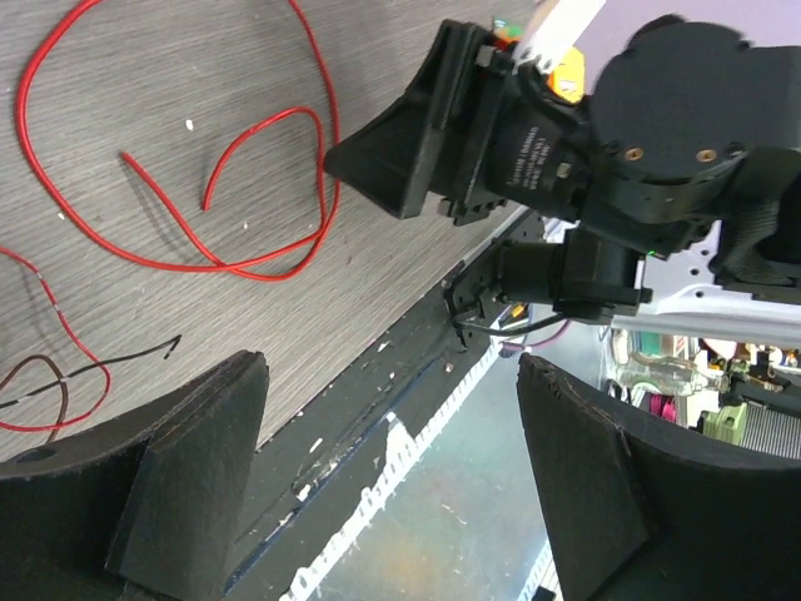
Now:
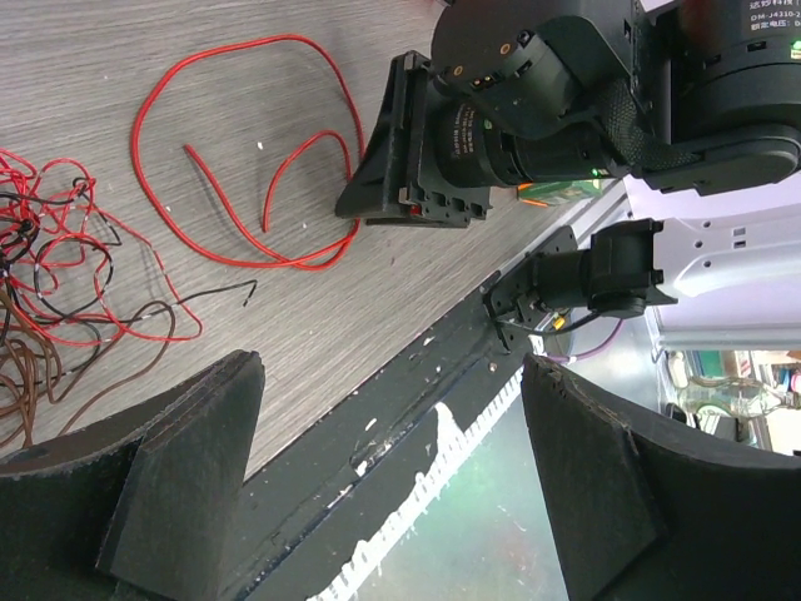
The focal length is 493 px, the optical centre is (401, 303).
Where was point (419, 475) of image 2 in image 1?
[366, 490]
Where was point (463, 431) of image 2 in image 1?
[414, 437]
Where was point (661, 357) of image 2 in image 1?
[607, 335]
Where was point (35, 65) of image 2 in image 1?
out of view
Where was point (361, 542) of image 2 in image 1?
[300, 570]
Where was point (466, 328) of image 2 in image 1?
[424, 328]
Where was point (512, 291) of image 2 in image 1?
[475, 284]
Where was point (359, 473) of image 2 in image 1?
[301, 499]
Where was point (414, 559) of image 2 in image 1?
[356, 572]
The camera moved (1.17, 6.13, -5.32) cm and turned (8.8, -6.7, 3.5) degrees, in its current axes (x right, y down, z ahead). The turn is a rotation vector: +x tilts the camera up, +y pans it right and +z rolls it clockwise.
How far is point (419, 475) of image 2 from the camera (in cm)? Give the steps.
Match in image 1: (366, 490)
Lens distortion: small
With the camera's turn undone = (366, 490) rotated by (-8.8, 6.7, -3.5) degrees = (438, 583)
Shift in y = 583 − 475 = 108 px
Pixels from centre = 583 − 303 = 280 px
Depth = (focal length × move down − pixels from centre × move ahead) / shift = (493 × 6.13 − 280 × (-5.32)) / 108 = (3022.09 − (-1489.6)) / 108 = 4511.69 / 108 = 41.8 cm
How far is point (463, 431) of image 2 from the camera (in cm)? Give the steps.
Match in image 1: (414, 437)
Lens distortion: small
With the camera's turn undone = (414, 437) rotated by (-8.8, 6.7, -3.5) degrees = (486, 522)
Shift in y = 522 − 431 = 91 px
Pixels from centre = 522 − 303 = 219 px
Depth = (focal length × move down − pixels from centre × move ahead) / shift = (493 × 6.13 − 219 × (-5.32)) / 91 = (3022.09 − (-1165.08)) / 91 = 4187.17 / 91 = 46.0 cm
